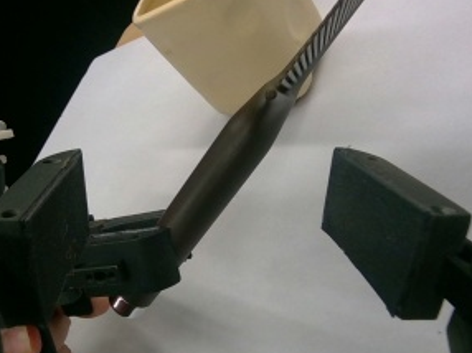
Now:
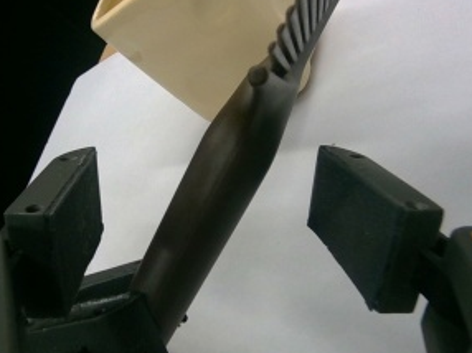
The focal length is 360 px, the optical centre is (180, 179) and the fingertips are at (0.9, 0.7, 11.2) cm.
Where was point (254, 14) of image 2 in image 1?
[272, 32]
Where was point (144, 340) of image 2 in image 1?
[165, 260]
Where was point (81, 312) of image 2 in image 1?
[122, 236]
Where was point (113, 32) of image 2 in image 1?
[151, 29]
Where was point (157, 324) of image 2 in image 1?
[175, 251]
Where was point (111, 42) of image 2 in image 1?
[149, 37]
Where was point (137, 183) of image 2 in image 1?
[149, 159]
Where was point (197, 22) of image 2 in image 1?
[225, 30]
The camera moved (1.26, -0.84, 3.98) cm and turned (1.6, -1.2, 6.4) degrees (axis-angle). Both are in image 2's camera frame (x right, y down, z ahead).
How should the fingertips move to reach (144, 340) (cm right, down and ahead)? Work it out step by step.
Same point in image 1: (165, 260)
Lens distortion: small
Without the rotation = (165, 260) rotated by (-1.6, 1.2, -6.4) degrees = (182, 271)
Parallax in y = 271 - 340 = -69 px
Pixels from centre = 271 - 179 = 92 px
Depth = (focal length * move down - pixels from centre * move ahead) / parallax = (360 * (-0.84) - 92 * 3.98) / (-69) = (-302.4 - 366.16) / (-69) = -668.56 / (-69) = 9.7 cm
Right of the camera = (x - centre x) * depth / focal length = (144 - 180) * 9.7 / 360 = -1.0 cm
Down from the camera = (y - centre y) * depth / focal length = (340 - 179) * 9.7 / 360 = 4.3 cm
From the fingertips = (right, down, depth) - fingertips = (-1.0, 4.3, 9.7) - (0.9, 0.7, 11.2) = (-1.9, 3.6, -1.5) cm
Would closing now pinch that exact spot? no
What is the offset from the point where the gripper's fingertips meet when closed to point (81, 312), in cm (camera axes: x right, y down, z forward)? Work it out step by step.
Same point in image 1: (122, 236)
Lens distortion: small
Without the rotation = (122, 236) rotated by (-1.6, 1.2, -6.4) degrees = (137, 252)
Parallax in y = 252 - 312 = -60 px
Pixels from centre = 252 - 179 = 73 px
Depth = (focal length * move down - pixels from centre * move ahead) / parallax = (360 * (-0.84) - 73 * 3.98) / (-60) = (-302.4 - 290.54) / (-60) = -592.94 / (-60) = 9.9 cm
Right of the camera = (x - centre x) * depth / focal length = (81 - 180) * 9.9 / 360 = -2.7 cm
Down from the camera = (y - centre y) * depth / focal length = (312 - 179) * 9.9 / 360 = 3.7 cm
From the fingertips = (right, down, depth) - fingertips = (-2.7, 3.7, 9.9) - (0.9, 0.7, 11.2) = (-3.6, 3.0, -1.3) cm
Would closing now pinch that exact spot? no
